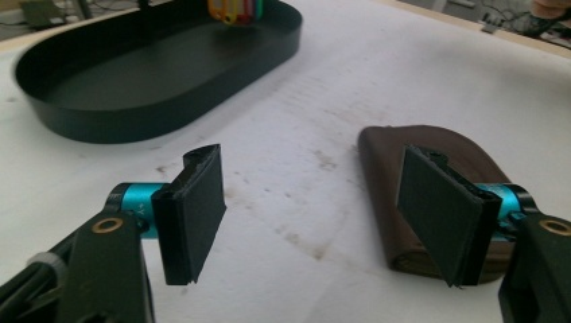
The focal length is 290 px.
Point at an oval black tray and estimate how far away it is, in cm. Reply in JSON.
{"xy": [127, 76], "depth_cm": 27.7}
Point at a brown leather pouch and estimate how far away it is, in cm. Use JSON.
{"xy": [383, 140], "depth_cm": 20.3}
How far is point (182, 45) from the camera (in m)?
0.329
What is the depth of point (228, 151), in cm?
21.9
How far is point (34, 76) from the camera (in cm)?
23.6
